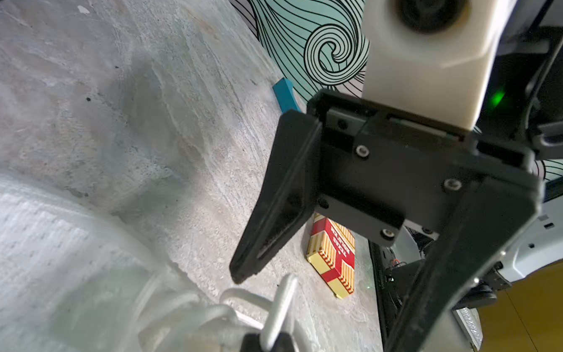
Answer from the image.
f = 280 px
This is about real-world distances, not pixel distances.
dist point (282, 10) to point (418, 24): 513 mm
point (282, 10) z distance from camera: 551 mm
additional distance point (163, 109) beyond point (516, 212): 128 mm
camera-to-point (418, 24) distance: 104 mm
